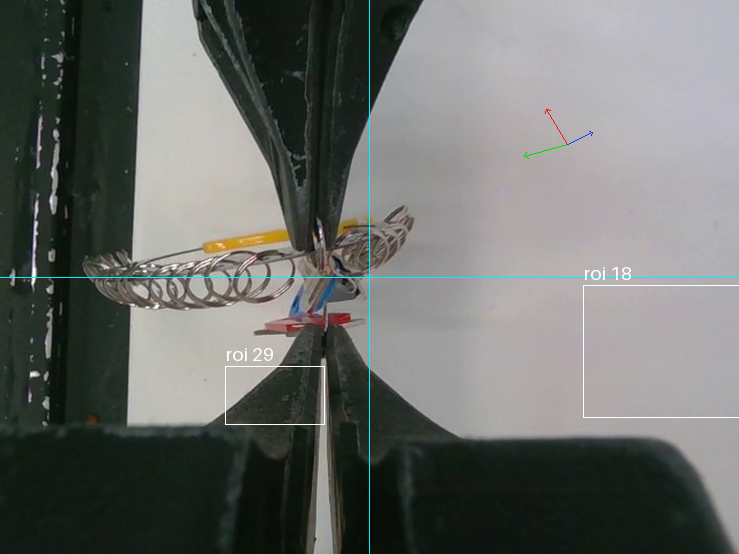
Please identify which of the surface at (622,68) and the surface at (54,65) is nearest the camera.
The surface at (54,65).

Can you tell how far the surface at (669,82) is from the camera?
~48.4 cm.

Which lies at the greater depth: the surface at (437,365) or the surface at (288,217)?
The surface at (437,365).

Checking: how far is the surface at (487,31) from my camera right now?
~39.6 cm.

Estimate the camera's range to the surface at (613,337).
~44.0 cm.

